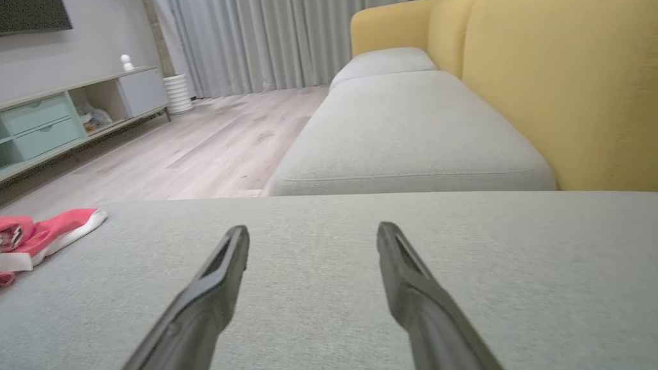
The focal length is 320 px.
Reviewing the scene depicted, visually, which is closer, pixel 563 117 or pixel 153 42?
pixel 563 117

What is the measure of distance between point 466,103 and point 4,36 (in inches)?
108.93

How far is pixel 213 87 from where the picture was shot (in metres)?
3.962

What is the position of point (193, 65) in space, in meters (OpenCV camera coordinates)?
(-1.652, -1.446, 3.873)

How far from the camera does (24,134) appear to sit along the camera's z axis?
68.49 inches

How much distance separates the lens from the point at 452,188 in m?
0.607

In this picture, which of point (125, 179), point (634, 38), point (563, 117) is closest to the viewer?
point (634, 38)

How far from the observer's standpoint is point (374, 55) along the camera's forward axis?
2.397 metres

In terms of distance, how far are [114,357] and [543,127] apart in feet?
2.681

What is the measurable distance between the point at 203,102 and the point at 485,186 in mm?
3748

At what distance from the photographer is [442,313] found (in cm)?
7.5

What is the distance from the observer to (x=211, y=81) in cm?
392.8

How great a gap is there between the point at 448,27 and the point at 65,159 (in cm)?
278.8

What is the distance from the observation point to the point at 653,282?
0.270 metres

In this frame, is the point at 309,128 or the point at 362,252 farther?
the point at 309,128

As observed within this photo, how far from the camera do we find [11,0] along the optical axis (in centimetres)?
189.3

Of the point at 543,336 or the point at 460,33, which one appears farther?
the point at 460,33

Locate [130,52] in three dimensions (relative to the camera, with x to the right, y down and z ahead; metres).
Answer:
(-1.872, -1.252, 2.947)

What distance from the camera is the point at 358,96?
1159 mm

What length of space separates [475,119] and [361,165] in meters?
0.333

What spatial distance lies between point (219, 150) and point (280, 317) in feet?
6.194

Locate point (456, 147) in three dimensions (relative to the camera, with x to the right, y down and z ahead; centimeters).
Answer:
(25.2, -7.3, 65.7)

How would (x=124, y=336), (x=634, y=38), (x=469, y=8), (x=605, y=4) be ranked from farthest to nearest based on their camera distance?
(x=469, y=8) > (x=605, y=4) > (x=634, y=38) > (x=124, y=336)
